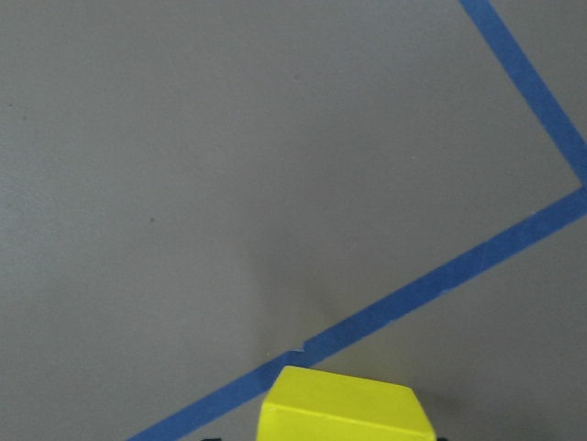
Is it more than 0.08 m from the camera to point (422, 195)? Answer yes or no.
yes
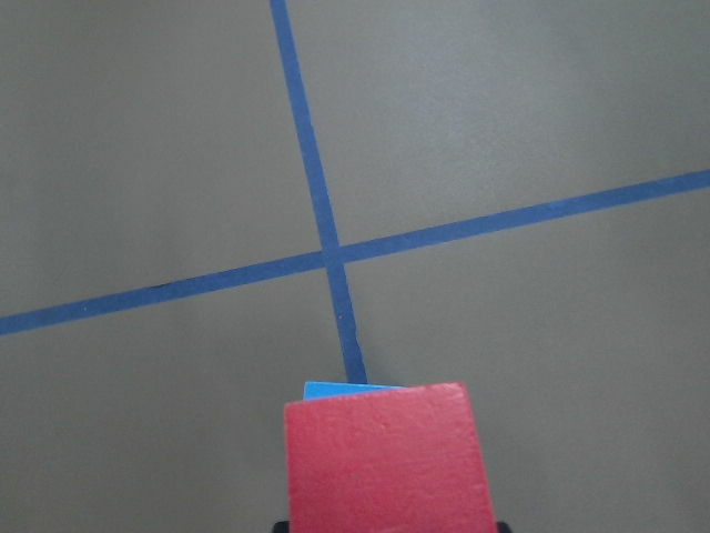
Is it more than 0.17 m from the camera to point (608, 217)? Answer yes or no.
yes
